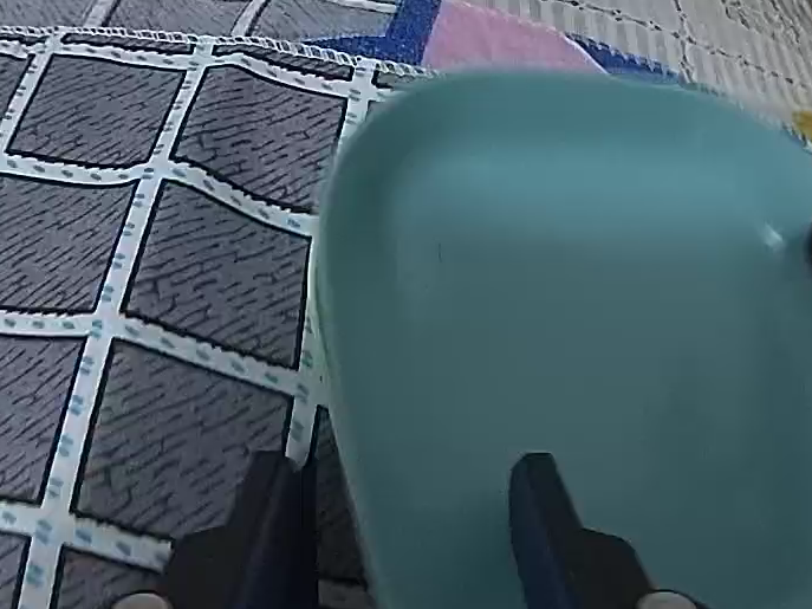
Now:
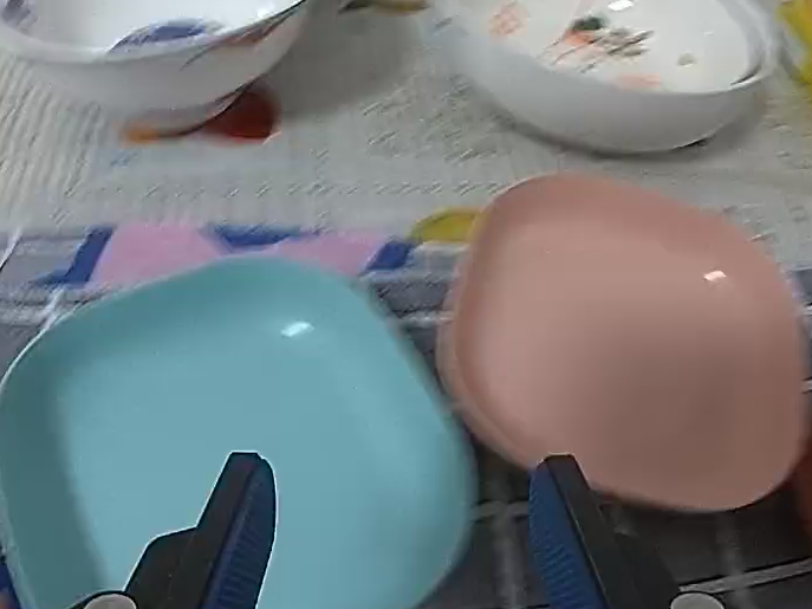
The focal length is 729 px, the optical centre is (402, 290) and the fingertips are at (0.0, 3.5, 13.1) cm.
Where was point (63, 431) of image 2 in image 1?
[404, 254]
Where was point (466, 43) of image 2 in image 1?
out of view
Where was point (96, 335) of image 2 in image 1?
[465, 123]
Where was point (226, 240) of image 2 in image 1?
[599, 57]
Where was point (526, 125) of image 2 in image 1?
out of view
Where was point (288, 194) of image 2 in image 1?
[648, 30]
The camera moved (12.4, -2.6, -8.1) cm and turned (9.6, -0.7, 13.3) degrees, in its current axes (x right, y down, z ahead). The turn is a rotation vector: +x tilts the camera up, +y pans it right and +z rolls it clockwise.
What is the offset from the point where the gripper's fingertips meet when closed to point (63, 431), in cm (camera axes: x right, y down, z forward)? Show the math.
Match in image 1: (404, 254)
Lens distortion: too large to triangulate
Estimated depth ≈ 23.3 cm
Right of the camera ≈ -11.9 cm
Down from the camera ≈ 4.9 cm
From the fingertips = (right, down, depth) - fingertips = (-11.9, 4.9, 23.3) - (0.0, 3.5, 13.1) = (-11.9, 1.4, 10.2) cm
Is that point where the fingertips would close? no
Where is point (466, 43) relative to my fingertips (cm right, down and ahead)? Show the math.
Match in image 1: out of view, so can't triangulate
Estimated depth ≈ 32.5 cm
Right of the camera ≈ 3.0 cm
Down from the camera ≈ -11.5 cm
From the fingertips = (right, down, depth) - fingertips = (3.0, -11.5, 32.5) - (0.0, 3.5, 13.1) = (3.0, -15.0, 19.4) cm
Is that point where the fingertips would close? no
